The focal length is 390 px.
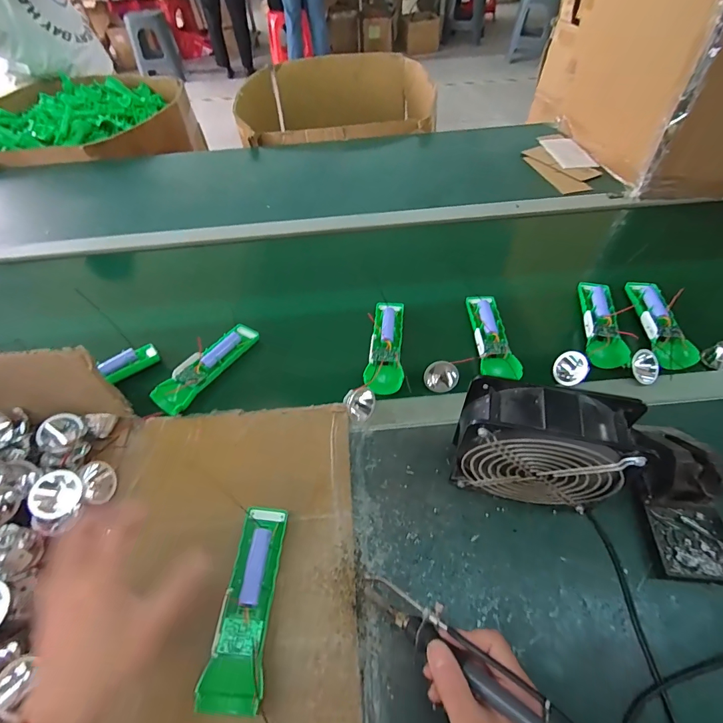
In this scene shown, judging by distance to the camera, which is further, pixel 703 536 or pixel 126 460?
pixel 126 460

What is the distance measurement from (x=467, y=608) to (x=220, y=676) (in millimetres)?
218

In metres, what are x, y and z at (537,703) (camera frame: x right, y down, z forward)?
(0.115, 0.224, 0.257)

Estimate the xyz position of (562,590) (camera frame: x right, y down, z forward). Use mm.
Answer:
(189, 216, 368)

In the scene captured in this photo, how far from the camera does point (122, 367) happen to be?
1.763ft

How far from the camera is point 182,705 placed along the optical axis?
0.32 meters

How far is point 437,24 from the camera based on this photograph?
87.08 inches

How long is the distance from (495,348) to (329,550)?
0.32 meters

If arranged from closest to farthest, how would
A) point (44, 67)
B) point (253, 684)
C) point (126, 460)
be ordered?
point (253, 684), point (126, 460), point (44, 67)

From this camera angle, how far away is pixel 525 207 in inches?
28.37

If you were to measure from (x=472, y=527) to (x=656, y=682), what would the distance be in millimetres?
177

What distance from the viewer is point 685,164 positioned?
62.8cm

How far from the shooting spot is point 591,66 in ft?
2.38

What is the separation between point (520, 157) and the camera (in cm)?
82.4

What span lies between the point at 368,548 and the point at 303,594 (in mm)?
74

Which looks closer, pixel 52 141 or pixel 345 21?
pixel 52 141

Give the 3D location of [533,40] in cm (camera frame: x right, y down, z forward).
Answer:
(88.1, -164.1, 200.4)

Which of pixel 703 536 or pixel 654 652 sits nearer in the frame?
pixel 654 652

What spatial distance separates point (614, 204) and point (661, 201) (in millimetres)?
77

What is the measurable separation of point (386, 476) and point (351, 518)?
0.06m

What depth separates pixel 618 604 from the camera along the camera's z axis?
35.8 centimetres

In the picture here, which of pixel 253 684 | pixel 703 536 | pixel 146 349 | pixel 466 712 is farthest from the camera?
pixel 146 349

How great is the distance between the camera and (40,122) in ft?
3.24
